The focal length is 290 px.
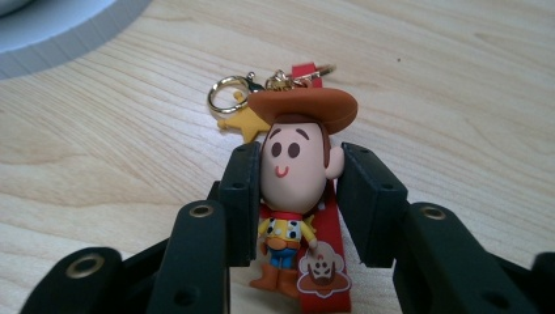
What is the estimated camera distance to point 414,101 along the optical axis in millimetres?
142

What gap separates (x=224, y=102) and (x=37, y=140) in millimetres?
88

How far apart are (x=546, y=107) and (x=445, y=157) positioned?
64 millimetres

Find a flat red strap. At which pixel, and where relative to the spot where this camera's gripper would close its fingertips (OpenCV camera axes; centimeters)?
(326,261), offset (0.5, 2.3, -3.1)

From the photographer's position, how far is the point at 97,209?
0.117 meters

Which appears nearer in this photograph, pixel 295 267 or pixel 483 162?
pixel 295 267

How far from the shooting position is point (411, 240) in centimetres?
6.4

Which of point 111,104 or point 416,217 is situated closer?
point 416,217

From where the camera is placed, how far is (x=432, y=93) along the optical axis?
0.473 ft

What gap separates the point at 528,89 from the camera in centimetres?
14.6

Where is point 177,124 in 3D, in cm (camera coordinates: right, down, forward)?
(-4.7, -1.5, 13.5)

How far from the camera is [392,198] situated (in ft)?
0.231

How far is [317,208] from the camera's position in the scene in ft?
0.298

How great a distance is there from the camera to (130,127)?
0.441 ft

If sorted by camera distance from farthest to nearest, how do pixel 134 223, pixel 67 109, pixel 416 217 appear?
pixel 67 109 → pixel 134 223 → pixel 416 217

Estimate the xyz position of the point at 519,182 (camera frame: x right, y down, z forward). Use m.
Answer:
(0.106, 0.011, 0.124)

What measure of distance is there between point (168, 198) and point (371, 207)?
0.084 m

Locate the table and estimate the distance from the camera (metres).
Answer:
(457,98), 0.143 metres
